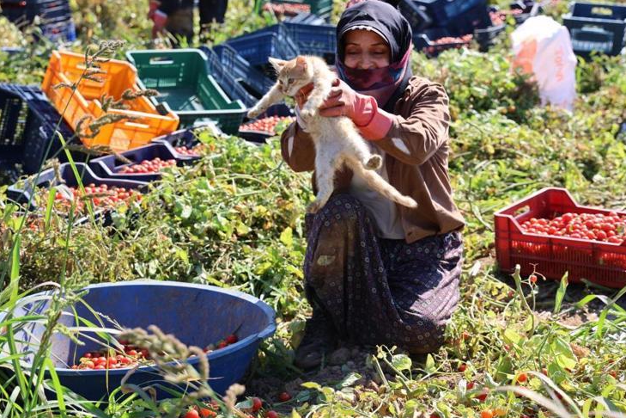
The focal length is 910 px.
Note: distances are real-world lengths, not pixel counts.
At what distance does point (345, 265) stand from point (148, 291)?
665 millimetres

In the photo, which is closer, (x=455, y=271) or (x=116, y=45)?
(x=116, y=45)

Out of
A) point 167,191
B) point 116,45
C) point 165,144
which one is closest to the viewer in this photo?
point 116,45

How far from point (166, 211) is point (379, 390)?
1.52 m

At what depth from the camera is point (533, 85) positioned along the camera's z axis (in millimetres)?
6097

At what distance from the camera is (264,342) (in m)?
3.08

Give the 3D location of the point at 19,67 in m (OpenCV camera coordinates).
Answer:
(-1.95, -0.94, 6.07)

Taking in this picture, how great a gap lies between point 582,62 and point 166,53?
330cm

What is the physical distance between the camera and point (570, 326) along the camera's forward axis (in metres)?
3.18

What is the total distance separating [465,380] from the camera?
283 cm

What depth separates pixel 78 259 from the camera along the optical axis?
323 centimetres

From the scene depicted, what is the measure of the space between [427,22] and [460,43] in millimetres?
345

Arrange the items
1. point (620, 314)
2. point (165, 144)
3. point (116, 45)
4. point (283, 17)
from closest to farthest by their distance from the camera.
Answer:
point (116, 45) < point (620, 314) < point (165, 144) < point (283, 17)

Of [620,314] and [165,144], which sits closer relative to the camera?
[620,314]

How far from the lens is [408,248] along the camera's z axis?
123 inches

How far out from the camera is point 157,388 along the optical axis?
2592 millimetres

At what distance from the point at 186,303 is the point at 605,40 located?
220 inches

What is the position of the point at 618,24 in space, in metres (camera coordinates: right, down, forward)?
(2.51, -1.51, 7.48)

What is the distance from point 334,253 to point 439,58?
3.83m

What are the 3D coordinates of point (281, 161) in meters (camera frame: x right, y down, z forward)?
(-0.15, -0.22, 4.20)

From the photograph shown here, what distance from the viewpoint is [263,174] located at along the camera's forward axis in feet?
13.7

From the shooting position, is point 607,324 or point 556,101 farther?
point 556,101

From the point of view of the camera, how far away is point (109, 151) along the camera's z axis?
236 cm
